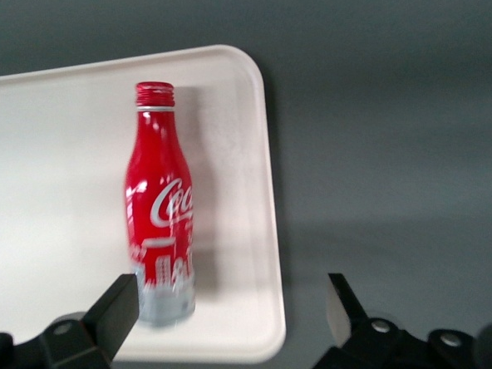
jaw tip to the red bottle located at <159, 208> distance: 0.101 m
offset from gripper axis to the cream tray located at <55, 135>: left by 0.172 m and up by 0.066 m
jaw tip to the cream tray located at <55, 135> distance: 0.239 m
